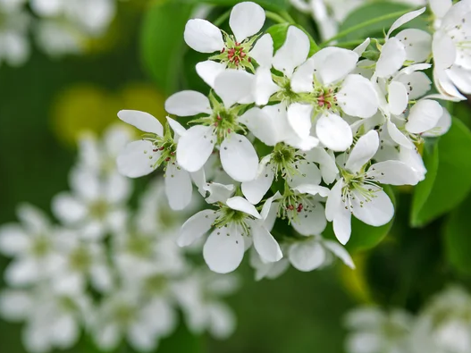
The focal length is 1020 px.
Operator: Okay, and how long is the white flower at (365, 188)?
Robot: About 3.0 centimetres.
Operator: Depth to the flower stem at (364, 25), please.
Robot: 29.7 centimetres or so.
Operator: What is the depth value of the white flower at (365, 188)?
Robot: About 28.1 centimetres.
Operator: Please report the distance between the lens and the white petal at (292, 51).
Robot: Depth: 26.8 centimetres.
